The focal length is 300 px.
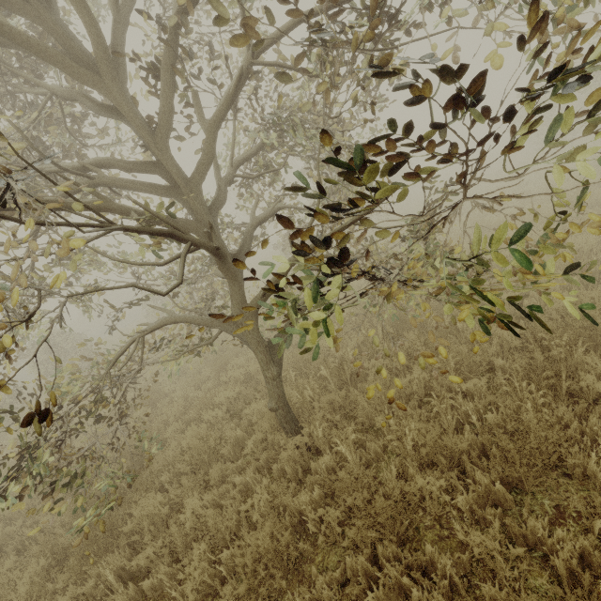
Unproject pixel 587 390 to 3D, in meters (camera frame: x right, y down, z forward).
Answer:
(3.55, 1.11, 3.72)

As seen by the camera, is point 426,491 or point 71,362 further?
point 71,362

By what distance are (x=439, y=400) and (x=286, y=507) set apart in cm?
245

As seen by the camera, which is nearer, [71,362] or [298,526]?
[298,526]

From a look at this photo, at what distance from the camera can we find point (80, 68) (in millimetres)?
3146

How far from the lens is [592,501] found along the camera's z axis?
2.91 metres

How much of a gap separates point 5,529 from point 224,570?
496 cm

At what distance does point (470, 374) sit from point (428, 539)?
7.92 feet

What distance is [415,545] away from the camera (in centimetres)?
317

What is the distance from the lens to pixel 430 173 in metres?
1.68

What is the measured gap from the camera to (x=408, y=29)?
3.28 meters

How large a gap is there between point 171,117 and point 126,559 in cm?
583

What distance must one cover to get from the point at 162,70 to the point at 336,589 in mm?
5827

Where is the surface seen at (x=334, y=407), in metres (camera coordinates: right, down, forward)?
(0.58, 1.80, 5.09)

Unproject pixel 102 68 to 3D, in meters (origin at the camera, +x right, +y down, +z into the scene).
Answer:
(-2.10, -2.47, 3.20)

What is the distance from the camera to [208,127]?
11.9 feet

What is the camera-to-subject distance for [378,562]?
10.4 ft

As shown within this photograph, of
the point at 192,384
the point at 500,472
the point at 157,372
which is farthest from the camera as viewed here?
the point at 192,384

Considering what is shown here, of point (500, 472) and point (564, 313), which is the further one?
point (564, 313)

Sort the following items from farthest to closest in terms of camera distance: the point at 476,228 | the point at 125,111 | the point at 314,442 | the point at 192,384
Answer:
1. the point at 192,384
2. the point at 314,442
3. the point at 125,111
4. the point at 476,228

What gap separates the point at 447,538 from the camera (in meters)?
3.11

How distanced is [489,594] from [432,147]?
3.43 metres

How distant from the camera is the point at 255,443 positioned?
5172 millimetres
